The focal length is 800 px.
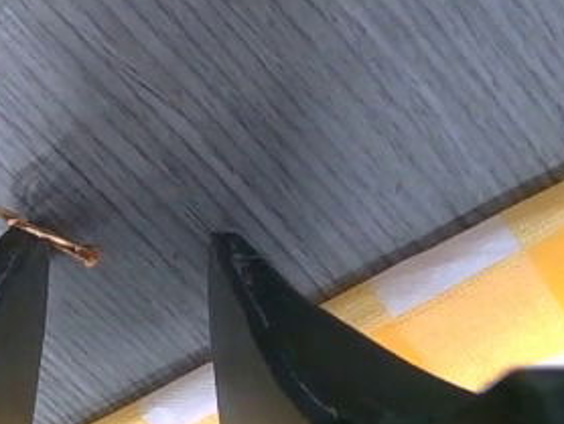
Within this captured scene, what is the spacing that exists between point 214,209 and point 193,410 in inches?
1.65

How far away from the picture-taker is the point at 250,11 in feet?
0.434

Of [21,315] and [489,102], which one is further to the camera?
[489,102]

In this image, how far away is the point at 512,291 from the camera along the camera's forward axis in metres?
0.155

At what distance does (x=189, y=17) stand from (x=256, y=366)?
6.7 centimetres

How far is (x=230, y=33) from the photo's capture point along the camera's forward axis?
134mm

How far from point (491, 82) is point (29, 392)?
93 mm

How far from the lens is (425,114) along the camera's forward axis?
0.475 ft

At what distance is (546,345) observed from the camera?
16.4cm

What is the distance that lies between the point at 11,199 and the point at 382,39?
0.238ft

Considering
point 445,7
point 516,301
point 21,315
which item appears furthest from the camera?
point 516,301

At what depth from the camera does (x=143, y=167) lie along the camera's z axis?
143mm

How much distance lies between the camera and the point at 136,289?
6.10 inches

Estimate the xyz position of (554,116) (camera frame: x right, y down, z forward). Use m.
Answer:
(0.047, -0.017, 0.148)

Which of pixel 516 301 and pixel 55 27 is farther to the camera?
pixel 516 301

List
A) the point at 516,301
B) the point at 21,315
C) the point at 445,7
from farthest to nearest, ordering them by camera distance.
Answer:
the point at 516,301 > the point at 445,7 > the point at 21,315

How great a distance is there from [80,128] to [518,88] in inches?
3.01

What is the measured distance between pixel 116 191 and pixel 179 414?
0.048m

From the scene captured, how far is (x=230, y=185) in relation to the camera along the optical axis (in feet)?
0.482

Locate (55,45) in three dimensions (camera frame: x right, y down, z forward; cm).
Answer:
(-3.9, -2.8, 13.1)

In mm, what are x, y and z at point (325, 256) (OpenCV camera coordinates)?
(8, 8, 156)

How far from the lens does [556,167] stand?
153 millimetres
